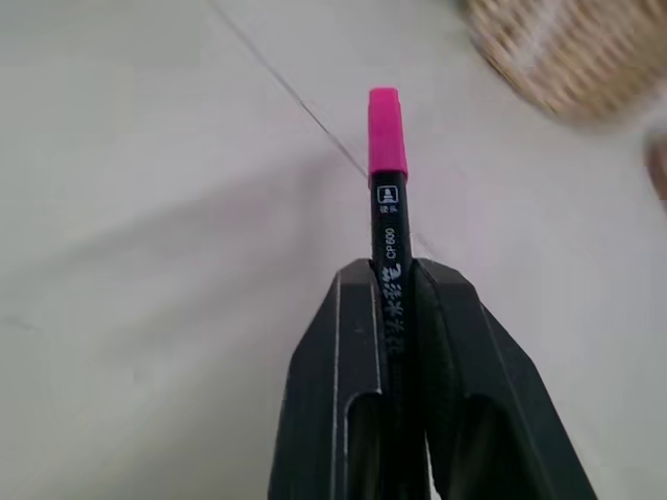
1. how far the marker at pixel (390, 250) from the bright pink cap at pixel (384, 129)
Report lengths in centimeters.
My estimate is 4.0 cm.
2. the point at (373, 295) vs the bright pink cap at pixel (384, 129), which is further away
The farther one is the bright pink cap at pixel (384, 129).
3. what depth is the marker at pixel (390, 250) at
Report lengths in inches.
The marker at pixel (390, 250) sits about 3.7 in away.
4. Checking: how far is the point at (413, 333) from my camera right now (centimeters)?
8.0 cm.
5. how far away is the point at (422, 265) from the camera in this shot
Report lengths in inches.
3.4 in, roughly.
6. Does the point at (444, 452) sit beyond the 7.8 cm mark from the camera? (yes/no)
no
